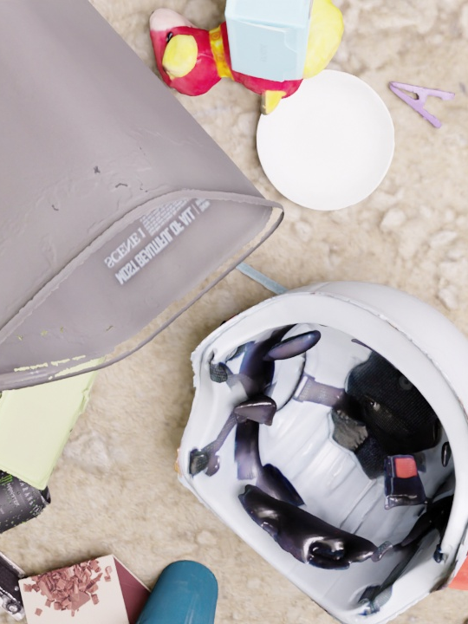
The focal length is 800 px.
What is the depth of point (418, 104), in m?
0.60
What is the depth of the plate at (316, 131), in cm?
61.0
